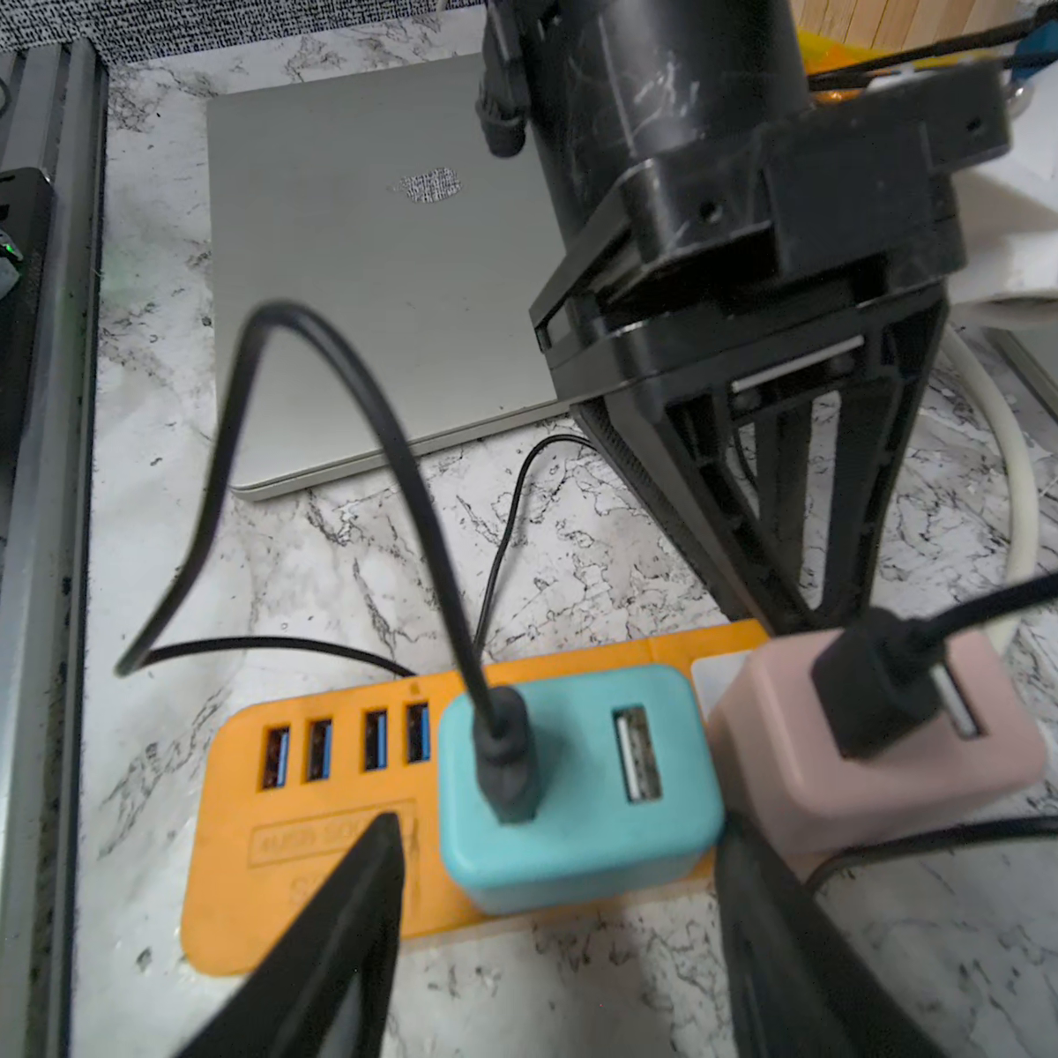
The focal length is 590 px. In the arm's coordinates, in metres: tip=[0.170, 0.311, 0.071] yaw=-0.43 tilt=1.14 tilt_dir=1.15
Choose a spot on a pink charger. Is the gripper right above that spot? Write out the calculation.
Pink charger: pixel (929, 788)
Where the gripper would land: (567, 851)
Error right in the picture ≈ 0.051 m
Error up in the picture ≈ 0.005 m
Picture right, in the arm's axes = (cos(yaw), sin(yaw)) = (cos(-0.43), sin(-0.43)) = (0.909, -0.417)
Picture up, in the arm's axes = (-sin(yaw), cos(yaw)) = (0.417, 0.909)
Move = error right * picture right + error up * picture up = 0.051 * (0.909, -0.417) + 0.005 * (0.417, 0.909) = (0.048, -0.017) m
Target = tip + move = (0.170, 0.311) + (0.048, -0.017) = (0.218, 0.294) m
Length of the move = sqrt(0.048^2 + (-0.017)^2) = 0.051 m
Lined up (within 0.02 m)? 0.051 >= 0.02, so no
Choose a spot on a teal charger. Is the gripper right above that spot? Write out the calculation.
Teal charger: pixel (599, 788)
Where the gripper would land: (567, 851)
Error right in the picture ≈ 0.004 m
Error up in the picture ≈ 0.004 m
Picture right, in the arm's axes = (cos(yaw), sin(yaw)) = (cos(-0.43), sin(-0.43)) = (0.909, -0.417)
Picture up, in the arm's axes = (-sin(yaw), cos(yaw)) = (0.417, 0.909)
Move = error right * picture right + error up * picture up = 0.004 * (0.909, -0.417) + 0.004 * (0.417, 0.909) = (0.005, 0.002) m
Target = tip + move = (0.170, 0.311) + (0.005, 0.002) = (0.175, 0.313) m
Length of the move = sqrt(0.005^2 + 0.002^2) = 0.005 m
Lined up (within 0.02 m)? 0.005 < 0.02, so yes
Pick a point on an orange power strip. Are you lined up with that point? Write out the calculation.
Orange power strip: pixel (323, 825)
Where the gripper would land: (567, 851)
Error right in the picture ≈ -0.051 m
Error up in the picture ≈ 0.008 m
Picture right, in the arm's axes = (cos(yaw), sin(yaw)) = (cos(-0.43), sin(-0.43)) = (0.909, -0.417)
Picture up, in the arm's axes = (-sin(yaw), cos(yaw)) = (0.417, 0.909)
Move = error right * picture right + error up * picture up = -0.051 * (0.909, -0.417) + 0.008 * (0.417, 0.909) = (-0.043, 0.029) m
Target = tip + move = (0.170, 0.311) + (-0.043, 0.029) = (0.127, 0.340) m
Length of the move = sqrt((-0.043)^2 + 0.029^2) = 0.052 m
Lined up (within 0.02 m)? 0.052 >= 0.02, so no
